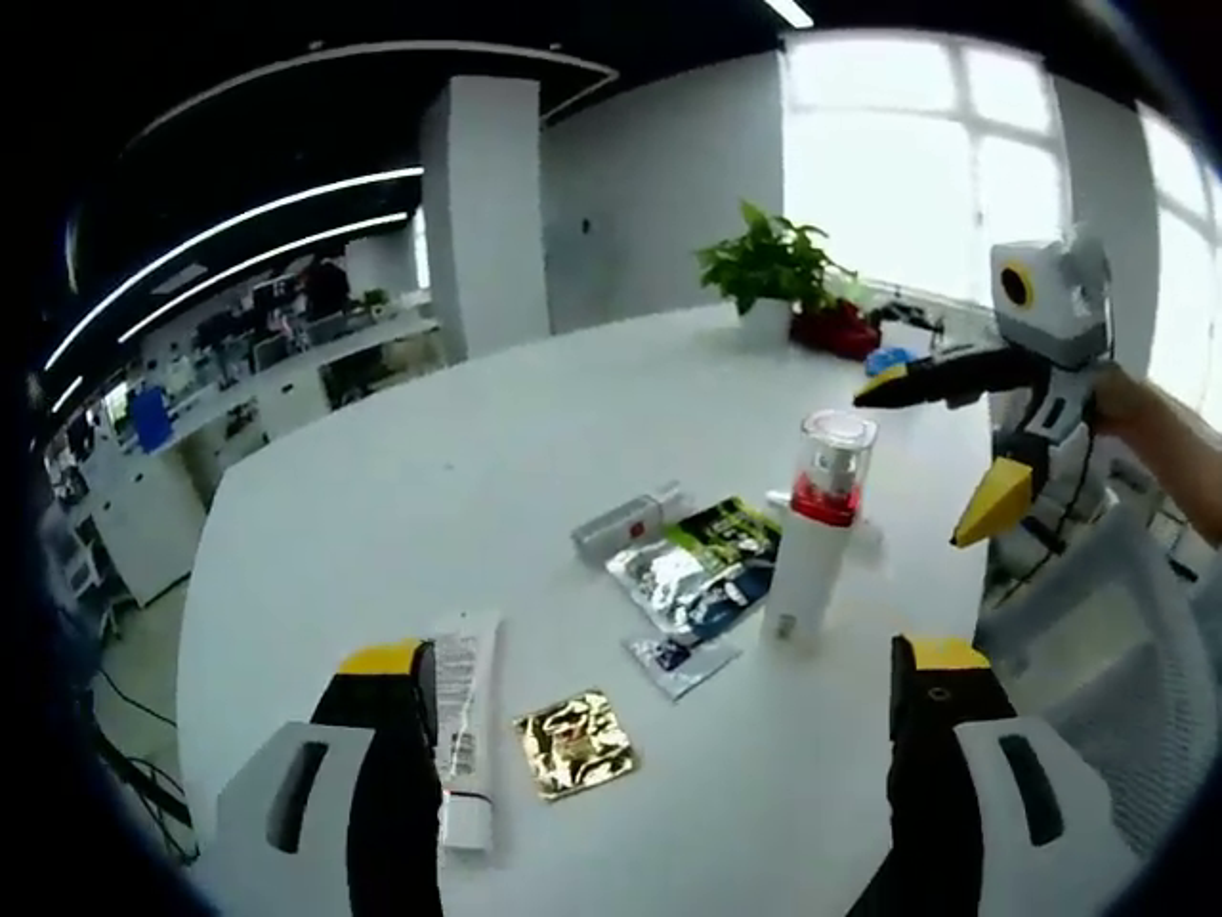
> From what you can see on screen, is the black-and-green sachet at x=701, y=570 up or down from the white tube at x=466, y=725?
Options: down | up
up
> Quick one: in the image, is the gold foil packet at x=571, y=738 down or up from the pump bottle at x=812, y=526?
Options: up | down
down
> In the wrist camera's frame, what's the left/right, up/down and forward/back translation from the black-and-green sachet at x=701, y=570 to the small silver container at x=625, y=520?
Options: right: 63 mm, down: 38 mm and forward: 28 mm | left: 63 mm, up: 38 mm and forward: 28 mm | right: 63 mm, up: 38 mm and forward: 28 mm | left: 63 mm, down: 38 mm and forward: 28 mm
left: 63 mm, up: 38 mm and forward: 28 mm
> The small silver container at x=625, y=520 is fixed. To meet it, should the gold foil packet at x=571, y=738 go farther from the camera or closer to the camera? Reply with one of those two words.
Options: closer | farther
farther
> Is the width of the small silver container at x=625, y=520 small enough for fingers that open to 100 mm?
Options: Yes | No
Yes
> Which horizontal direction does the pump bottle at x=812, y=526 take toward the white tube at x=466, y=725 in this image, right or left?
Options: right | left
left
